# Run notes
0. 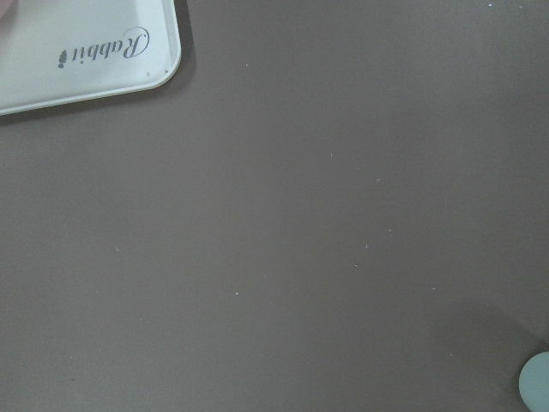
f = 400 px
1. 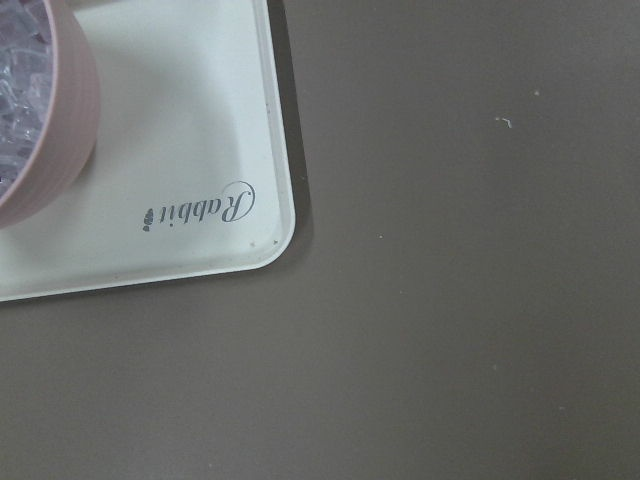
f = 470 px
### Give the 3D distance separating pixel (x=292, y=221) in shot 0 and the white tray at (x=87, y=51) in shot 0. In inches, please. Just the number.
9.6

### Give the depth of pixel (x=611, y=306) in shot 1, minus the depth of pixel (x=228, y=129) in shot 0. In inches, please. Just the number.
-2.7

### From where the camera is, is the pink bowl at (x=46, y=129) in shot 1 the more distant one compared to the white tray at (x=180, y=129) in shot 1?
no

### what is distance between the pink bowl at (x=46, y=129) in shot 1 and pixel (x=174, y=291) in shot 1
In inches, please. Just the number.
5.5

